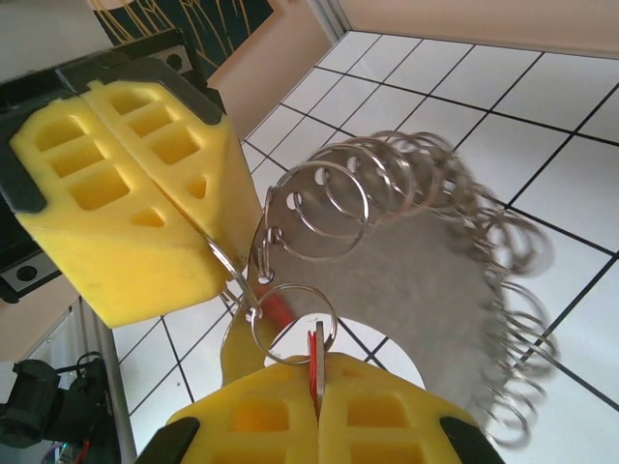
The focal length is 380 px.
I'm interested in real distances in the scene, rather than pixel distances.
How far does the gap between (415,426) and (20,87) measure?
130 mm

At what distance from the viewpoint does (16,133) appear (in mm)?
90

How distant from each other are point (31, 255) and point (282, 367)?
0.11 m

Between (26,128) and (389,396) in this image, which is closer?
(389,396)

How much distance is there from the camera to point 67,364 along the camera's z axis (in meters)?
0.66

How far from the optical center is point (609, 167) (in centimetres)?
34.4

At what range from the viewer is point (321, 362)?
78 mm

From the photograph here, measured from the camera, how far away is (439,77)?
0.53m

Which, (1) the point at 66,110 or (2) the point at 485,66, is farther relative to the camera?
(2) the point at 485,66

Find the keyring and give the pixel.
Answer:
(337, 329)

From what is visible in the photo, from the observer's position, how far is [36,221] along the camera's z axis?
0.07 meters

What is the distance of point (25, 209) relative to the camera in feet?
0.25

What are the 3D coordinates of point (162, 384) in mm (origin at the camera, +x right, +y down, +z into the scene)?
(-196, 199, 510)

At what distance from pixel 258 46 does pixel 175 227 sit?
2.475 ft

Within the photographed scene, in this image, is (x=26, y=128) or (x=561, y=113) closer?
(x=26, y=128)

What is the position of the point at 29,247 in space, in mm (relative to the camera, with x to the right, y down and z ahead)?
(-95, 4, 129)

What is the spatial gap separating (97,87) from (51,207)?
4.3cm

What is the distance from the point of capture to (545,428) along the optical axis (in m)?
0.27
